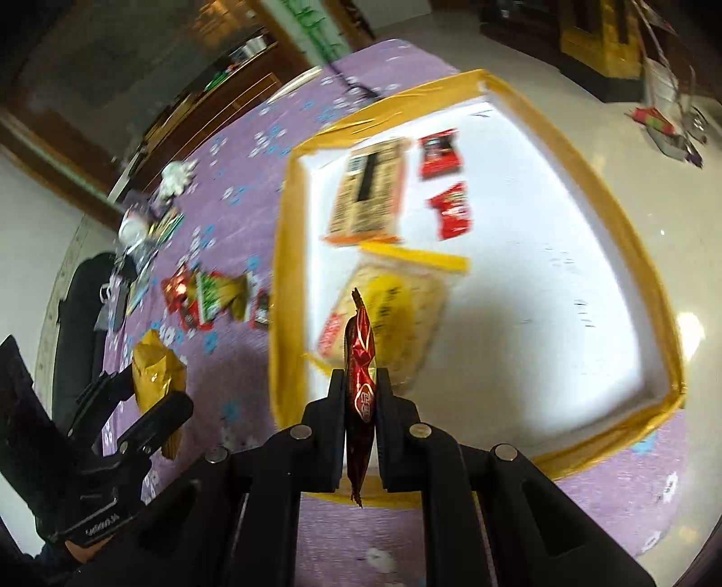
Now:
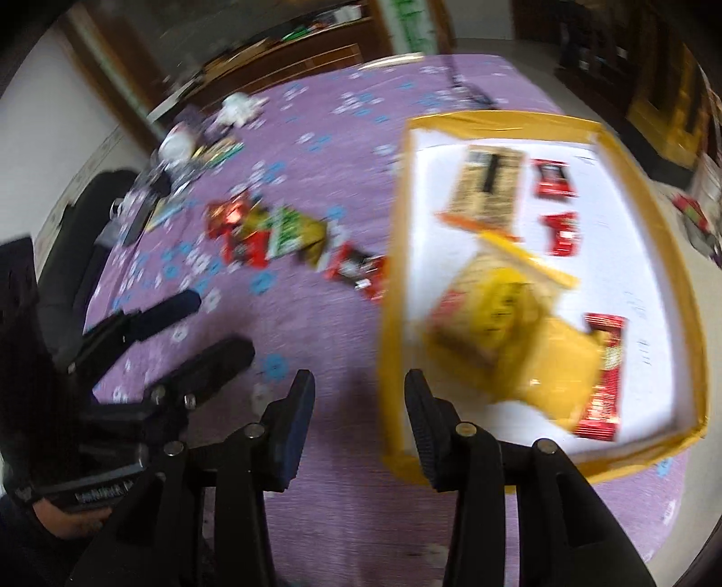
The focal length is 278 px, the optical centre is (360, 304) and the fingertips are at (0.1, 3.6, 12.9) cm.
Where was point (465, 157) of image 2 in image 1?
[346, 168]
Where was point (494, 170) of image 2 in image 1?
[372, 170]
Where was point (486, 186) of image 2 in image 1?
[361, 194]
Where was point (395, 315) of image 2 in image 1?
[282, 354]
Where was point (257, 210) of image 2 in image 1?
[194, 280]
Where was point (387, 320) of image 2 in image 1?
[274, 360]
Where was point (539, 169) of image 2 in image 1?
[423, 148]
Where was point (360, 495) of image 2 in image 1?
[307, 508]
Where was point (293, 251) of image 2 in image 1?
[220, 312]
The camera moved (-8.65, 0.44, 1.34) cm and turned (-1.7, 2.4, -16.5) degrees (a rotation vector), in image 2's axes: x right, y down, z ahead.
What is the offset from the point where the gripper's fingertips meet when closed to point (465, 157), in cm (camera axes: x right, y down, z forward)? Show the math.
Same point in image 1: (346, 168)
Lens distortion: too large to triangulate
Estimated depth: about 22.4 cm
Right of the camera: about 10.1 cm
Down from the camera: about -13.9 cm
Offset = (right, down, depth) - fingertips = (10.1, -13.9, 22.4) - (0.1, 3.6, 12.9) = (10.0, -17.5, 9.5) cm
Between the fingers? no
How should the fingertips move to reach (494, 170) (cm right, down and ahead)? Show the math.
Same point in image 1: (372, 170)
Lens distortion: too large to triangulate
Estimated depth: about 20.7 cm
Right of the camera: about 12.1 cm
Down from the camera: about -12.0 cm
Offset = (right, down, depth) - fingertips = (12.1, -12.0, 20.7) - (0.1, 3.6, 12.9) = (12.0, -15.6, 7.8) cm
Between the fingers? no
